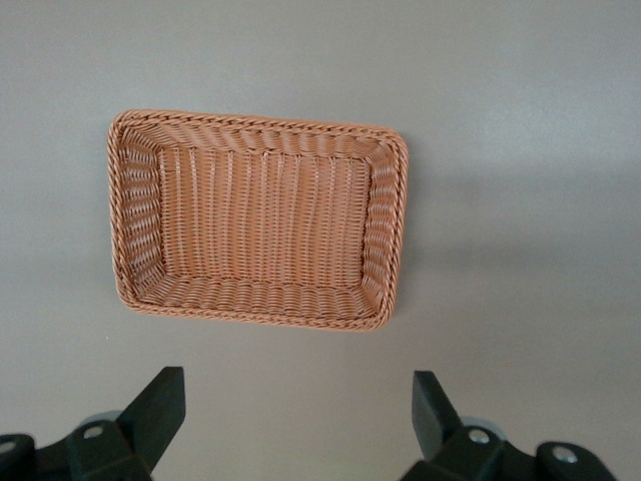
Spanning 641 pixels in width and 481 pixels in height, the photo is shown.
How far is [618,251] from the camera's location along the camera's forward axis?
51.7 centimetres

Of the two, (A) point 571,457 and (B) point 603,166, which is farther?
(B) point 603,166

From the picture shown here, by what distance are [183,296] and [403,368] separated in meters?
0.322

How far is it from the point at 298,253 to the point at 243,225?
82mm

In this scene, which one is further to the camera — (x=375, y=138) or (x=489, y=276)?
(x=489, y=276)

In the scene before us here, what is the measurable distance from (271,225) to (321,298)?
0.381ft

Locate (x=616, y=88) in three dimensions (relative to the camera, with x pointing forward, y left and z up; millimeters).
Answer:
(474, -361, 192)

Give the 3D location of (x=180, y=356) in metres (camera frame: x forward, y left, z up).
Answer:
(0.564, 0.208, -0.163)

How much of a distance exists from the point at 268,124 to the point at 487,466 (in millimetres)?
404

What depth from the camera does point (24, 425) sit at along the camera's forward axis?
594 mm

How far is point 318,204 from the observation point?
508 millimetres

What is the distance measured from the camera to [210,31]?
0.471m

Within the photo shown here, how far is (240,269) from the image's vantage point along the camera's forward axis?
53.1 centimetres

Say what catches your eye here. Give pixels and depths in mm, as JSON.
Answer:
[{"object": "brown basket", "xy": [250, 120], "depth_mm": 434}]

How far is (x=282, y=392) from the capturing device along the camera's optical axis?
57.2 cm

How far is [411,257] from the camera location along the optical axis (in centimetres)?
52.5

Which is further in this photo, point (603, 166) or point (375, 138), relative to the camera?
point (603, 166)

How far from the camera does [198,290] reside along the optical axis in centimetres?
51.7
